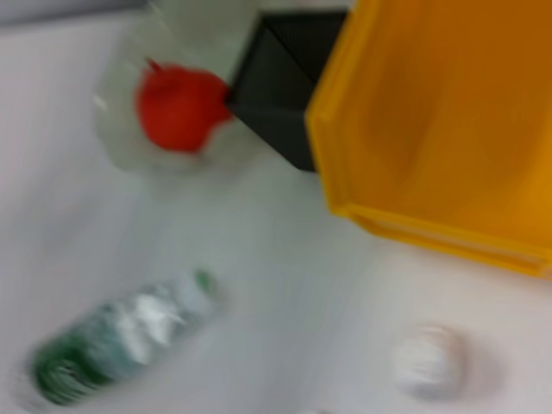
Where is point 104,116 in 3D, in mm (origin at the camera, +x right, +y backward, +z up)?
(-169, -504, 88)

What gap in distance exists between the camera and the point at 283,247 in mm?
405

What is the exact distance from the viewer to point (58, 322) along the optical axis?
0.500 meters

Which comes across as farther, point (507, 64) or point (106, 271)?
point (106, 271)

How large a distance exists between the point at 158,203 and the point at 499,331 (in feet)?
1.040

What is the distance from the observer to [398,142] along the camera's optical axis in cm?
35.0

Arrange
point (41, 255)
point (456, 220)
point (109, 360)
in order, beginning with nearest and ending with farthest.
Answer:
point (456, 220)
point (109, 360)
point (41, 255)

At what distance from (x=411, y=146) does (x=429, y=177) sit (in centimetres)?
2.5

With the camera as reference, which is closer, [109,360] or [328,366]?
[328,366]

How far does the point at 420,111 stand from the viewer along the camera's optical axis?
0.365 m

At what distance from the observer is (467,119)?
1.199 ft

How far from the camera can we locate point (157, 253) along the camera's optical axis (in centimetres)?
47.0

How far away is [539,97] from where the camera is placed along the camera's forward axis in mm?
346

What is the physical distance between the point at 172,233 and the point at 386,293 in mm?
210

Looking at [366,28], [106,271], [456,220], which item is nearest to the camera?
[366,28]

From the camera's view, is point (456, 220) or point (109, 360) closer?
point (456, 220)

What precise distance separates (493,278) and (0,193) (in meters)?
0.574

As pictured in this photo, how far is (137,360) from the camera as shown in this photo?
0.405 m

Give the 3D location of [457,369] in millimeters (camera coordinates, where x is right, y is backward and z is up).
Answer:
(98, -294, -90)

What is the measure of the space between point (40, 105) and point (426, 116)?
0.515 m

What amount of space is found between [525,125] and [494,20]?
0.092 m

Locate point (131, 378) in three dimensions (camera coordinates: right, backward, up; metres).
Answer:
(-0.122, -0.429, -0.139)

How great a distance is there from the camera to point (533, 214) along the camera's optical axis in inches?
12.60
